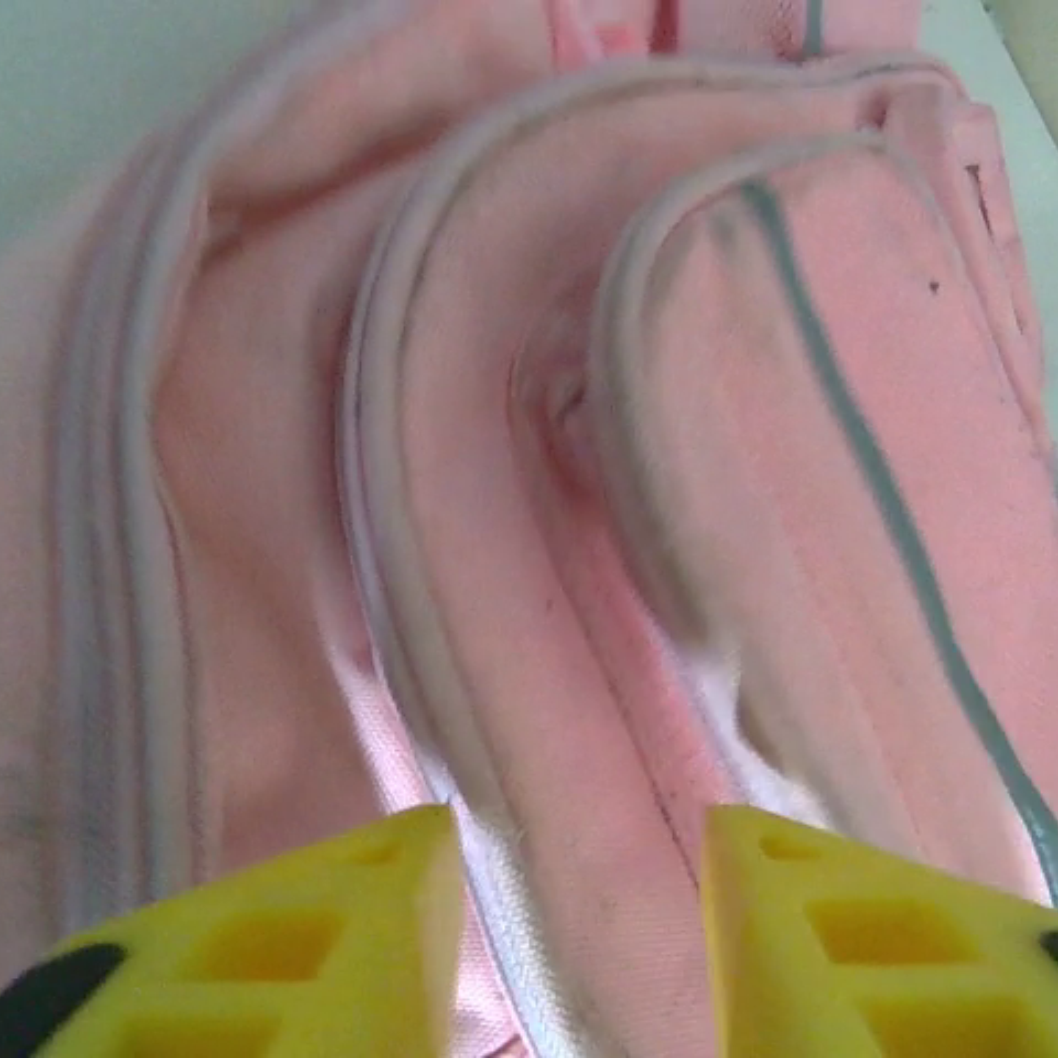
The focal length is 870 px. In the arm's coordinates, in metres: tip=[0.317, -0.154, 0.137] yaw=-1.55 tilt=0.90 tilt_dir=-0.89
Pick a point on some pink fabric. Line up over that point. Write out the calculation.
Pink fabric: at (258, 523)
Going straight down, the gripper lands at: (179, 710)
Error right in the picture ≈ -0.018 m (measured parallel to the ground, though from here the point appears right of the landing spot)
Error up in the picture ≈ 0.035 m
Picture right, in the arm's axes = (cos(yaw), sin(yaw)) = (cos(-1.55), sin(-1.55)) = (0.021, -1.000)
Picture up, in the arm's axes = (-sin(yaw), cos(yaw)) = (1.000, 0.021)
Move = error right × picture right + error up × picture up = -0.018 × (0.021, -1.000) + 0.035 × (1.000, 0.021) = (0.035, 0.019) m
New position = tip + move = (0.317, -0.154) + (0.035, 0.019) = (0.352, -0.135) m
Distance to move = √(0.035² + 0.019²) = 0.040 m
Already lined up (within 0.02 m)? 0.040 ≥ 0.02, so no
